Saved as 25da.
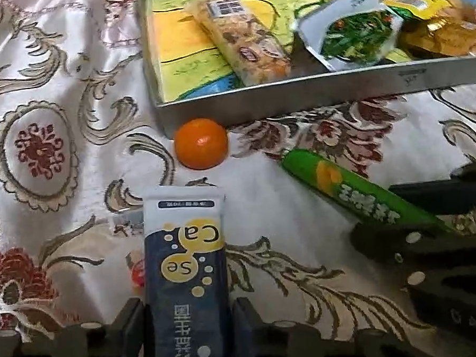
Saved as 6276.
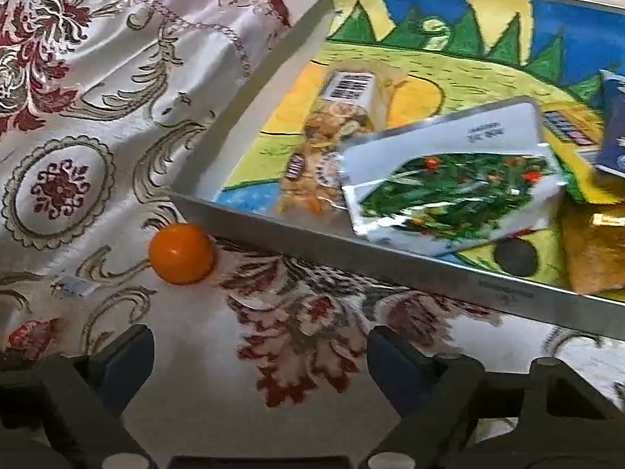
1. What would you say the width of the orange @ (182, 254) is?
Maybe 36 millimetres.
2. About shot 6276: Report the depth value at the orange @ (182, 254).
Around 226 millimetres.
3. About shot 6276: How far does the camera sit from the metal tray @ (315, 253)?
It's roughly 211 millimetres from the lens.
